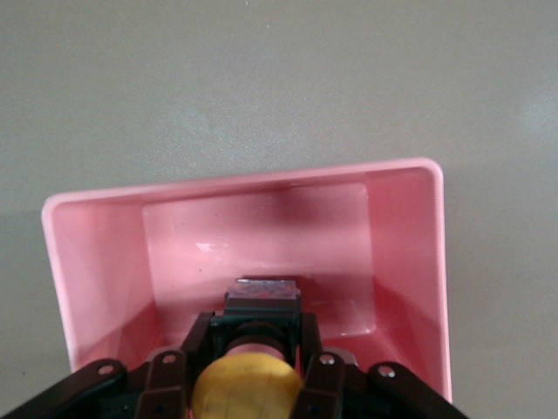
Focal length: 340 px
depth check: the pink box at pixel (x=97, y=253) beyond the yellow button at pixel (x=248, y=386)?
yes
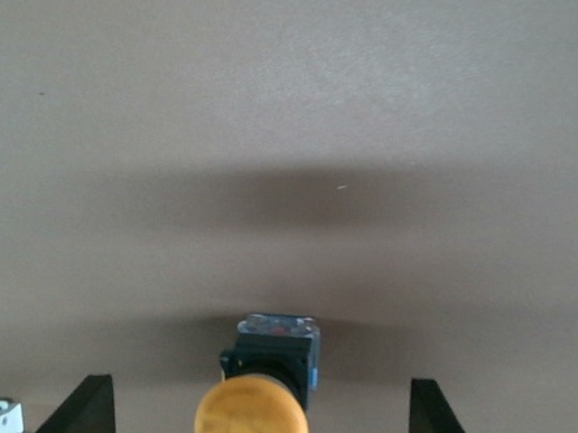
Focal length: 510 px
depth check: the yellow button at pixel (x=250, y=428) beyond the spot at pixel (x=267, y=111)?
no
